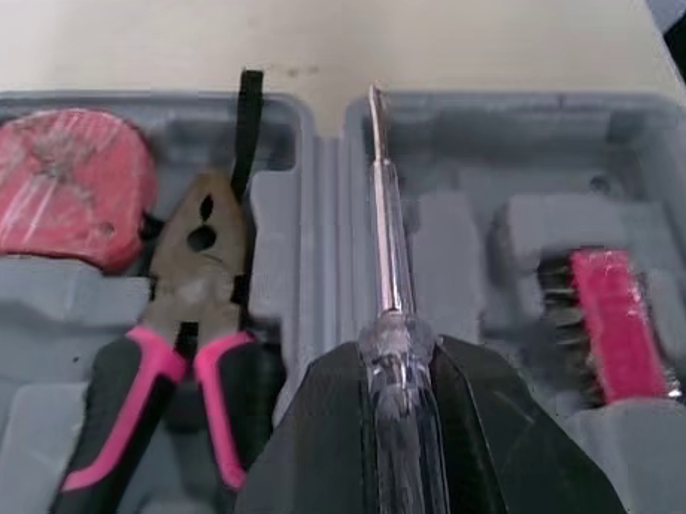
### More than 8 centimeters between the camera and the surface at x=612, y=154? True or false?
true

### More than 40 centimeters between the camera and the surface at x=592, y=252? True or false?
false

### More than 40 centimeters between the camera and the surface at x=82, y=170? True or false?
false

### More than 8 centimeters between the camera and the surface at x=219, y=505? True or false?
true

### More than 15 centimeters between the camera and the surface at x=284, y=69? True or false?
true

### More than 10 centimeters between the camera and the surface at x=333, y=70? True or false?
true

